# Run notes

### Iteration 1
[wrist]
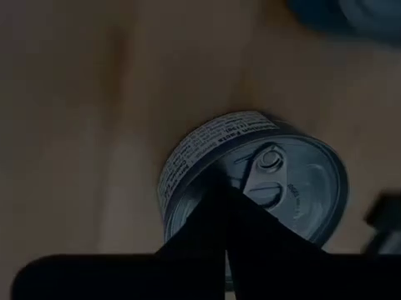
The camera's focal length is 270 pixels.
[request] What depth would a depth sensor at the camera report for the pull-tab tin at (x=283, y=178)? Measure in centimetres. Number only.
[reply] 10.9

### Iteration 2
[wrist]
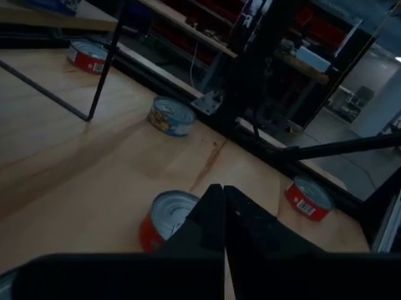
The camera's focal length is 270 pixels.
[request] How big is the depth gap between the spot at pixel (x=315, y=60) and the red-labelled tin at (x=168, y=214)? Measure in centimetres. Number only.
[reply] 203.4
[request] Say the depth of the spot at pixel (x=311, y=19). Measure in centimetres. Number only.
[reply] 382.6
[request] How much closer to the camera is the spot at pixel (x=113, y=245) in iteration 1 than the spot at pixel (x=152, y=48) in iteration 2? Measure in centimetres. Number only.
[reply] 396.3
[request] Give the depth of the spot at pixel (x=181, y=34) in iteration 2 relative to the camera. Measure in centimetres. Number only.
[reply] 377.2
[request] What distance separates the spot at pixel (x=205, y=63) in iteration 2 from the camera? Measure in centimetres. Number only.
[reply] 364.9
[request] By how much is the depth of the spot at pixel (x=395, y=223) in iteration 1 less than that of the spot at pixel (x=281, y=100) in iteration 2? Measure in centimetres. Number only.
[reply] 299.1
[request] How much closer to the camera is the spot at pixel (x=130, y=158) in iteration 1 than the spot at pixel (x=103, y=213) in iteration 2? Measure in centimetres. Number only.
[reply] 16.5
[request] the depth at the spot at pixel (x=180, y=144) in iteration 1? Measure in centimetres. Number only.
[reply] 11.3
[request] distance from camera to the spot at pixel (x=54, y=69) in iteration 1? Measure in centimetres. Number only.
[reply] 9.0
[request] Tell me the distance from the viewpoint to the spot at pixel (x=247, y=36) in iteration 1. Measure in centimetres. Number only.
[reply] 9.9
